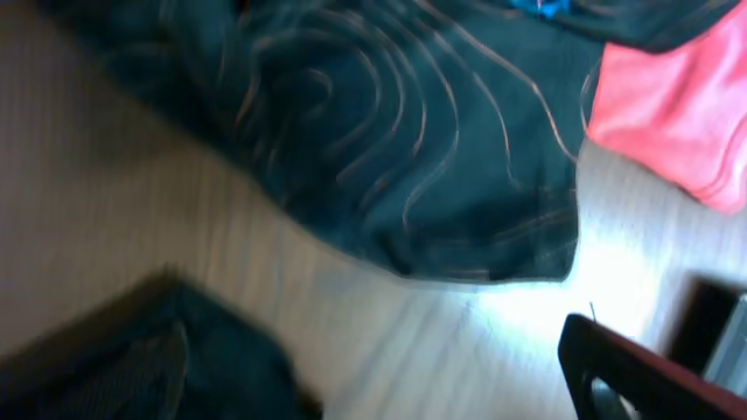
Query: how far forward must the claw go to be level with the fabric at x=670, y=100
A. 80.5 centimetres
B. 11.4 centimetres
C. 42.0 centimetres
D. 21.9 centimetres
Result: B
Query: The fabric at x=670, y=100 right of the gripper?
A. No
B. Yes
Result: B
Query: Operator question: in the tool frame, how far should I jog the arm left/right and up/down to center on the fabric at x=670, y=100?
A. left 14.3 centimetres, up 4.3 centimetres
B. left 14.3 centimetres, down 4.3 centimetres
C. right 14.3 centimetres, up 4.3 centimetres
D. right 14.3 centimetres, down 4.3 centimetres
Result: C
